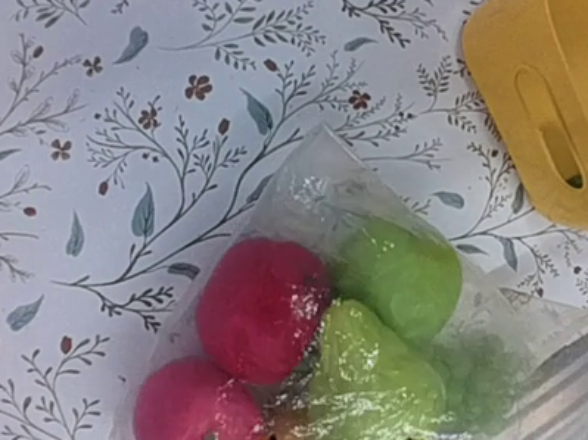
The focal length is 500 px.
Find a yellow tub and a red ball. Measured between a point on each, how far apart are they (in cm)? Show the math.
Yellow tub: pixel (548, 66), depth ≈ 25.1 cm
Red ball: pixel (264, 300), depth ≈ 23.8 cm
Gap across the image ≈ 19.3 cm
Depth gap = 25.1 - 23.8 = 1.3 cm
Distance = √(gap across the image² + depth gap²) = √(19.3² + 1.3²) = 19.3 cm
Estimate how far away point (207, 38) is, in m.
0.30
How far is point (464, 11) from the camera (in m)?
0.35
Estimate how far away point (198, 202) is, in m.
0.30
